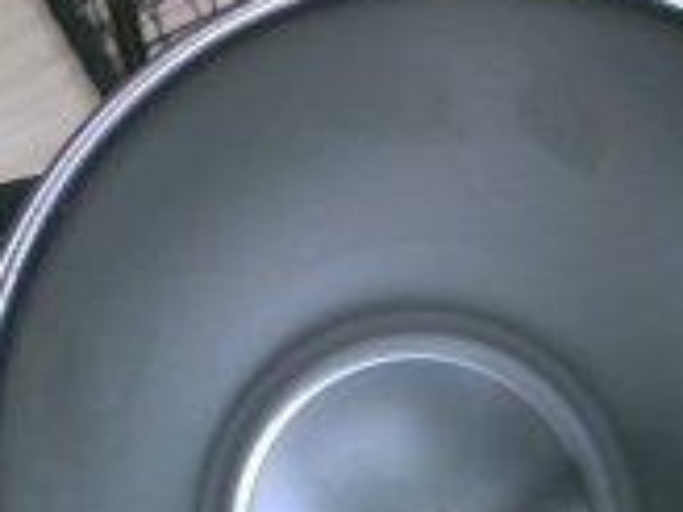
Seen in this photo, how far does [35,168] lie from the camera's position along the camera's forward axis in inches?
10.14

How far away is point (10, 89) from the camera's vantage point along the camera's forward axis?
26.9cm

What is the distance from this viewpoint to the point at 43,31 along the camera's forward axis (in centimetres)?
28.0

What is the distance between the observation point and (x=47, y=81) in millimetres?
271

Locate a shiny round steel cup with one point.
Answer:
(506, 339)

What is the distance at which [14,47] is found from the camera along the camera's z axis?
277 millimetres
